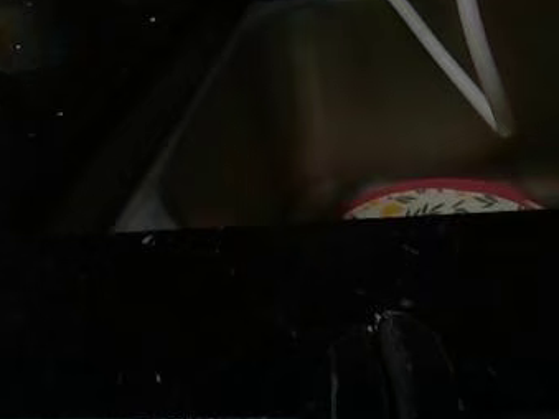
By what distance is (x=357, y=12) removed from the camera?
497 mm

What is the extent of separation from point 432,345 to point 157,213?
0.193m

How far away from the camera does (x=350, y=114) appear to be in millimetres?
516

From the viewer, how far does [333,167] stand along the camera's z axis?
0.530 metres

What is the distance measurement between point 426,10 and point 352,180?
0.139 m

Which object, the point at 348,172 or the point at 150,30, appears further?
the point at 348,172

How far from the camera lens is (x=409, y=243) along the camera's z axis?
14.3 centimetres

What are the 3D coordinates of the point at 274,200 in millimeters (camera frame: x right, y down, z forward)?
(-3, -6, 466)

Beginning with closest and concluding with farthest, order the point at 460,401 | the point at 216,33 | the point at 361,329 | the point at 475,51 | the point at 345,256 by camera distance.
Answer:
1. the point at 460,401
2. the point at 361,329
3. the point at 345,256
4. the point at 475,51
5. the point at 216,33

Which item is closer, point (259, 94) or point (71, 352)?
point (71, 352)

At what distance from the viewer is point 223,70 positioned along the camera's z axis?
40.5 cm

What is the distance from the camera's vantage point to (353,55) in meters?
0.501

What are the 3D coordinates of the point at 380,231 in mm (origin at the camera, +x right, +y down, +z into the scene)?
(22, 5, 148)

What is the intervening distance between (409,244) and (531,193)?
15.73 inches

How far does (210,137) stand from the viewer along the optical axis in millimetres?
358

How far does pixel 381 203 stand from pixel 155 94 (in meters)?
0.231

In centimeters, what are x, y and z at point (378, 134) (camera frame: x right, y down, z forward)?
(7.7, -5.8, 52.0)

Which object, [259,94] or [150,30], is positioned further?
[259,94]

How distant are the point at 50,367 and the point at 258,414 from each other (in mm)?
45

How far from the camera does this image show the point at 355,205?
518 mm

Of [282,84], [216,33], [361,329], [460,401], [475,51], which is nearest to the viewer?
[460,401]

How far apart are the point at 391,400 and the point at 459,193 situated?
408 mm

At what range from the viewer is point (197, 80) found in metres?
0.360
